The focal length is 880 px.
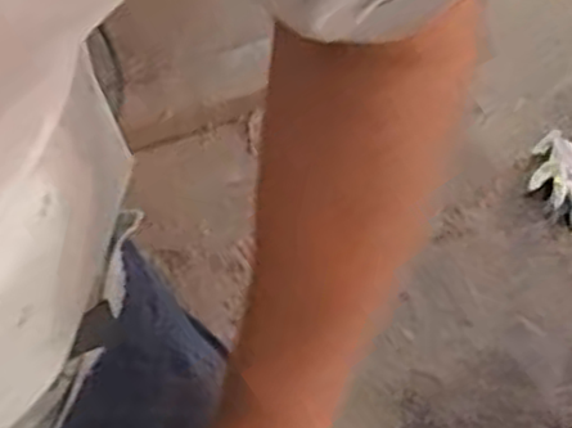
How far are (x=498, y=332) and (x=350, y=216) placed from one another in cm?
115.6

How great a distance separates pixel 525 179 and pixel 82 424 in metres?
1.356

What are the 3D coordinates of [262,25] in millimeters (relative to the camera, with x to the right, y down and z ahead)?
(-45, -372, 1743)

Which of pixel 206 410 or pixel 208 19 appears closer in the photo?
pixel 206 410

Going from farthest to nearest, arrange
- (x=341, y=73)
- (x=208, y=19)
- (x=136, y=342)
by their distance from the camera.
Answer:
(x=208, y=19) > (x=136, y=342) > (x=341, y=73)

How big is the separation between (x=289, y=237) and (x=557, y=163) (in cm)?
140.6

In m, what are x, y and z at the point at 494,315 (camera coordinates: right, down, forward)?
(0.355, 0.173, 1.475)

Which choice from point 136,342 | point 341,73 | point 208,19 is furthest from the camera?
point 208,19

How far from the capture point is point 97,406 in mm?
473

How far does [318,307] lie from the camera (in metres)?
0.372

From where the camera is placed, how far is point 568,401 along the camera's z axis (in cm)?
132.4

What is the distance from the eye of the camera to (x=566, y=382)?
135.3 cm

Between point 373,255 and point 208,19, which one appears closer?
point 373,255

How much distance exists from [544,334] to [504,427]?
20.2 cm

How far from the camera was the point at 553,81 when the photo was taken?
192.7cm

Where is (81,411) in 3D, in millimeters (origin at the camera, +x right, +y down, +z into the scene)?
(-109, 106, 469)

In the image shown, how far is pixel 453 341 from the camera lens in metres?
1.425

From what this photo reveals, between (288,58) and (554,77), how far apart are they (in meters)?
1.708

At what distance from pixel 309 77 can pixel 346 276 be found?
8.2cm

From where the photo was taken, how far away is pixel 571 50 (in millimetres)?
1983

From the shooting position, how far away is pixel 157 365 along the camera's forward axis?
0.489 metres

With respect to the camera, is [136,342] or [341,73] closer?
[341,73]

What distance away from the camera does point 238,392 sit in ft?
1.332
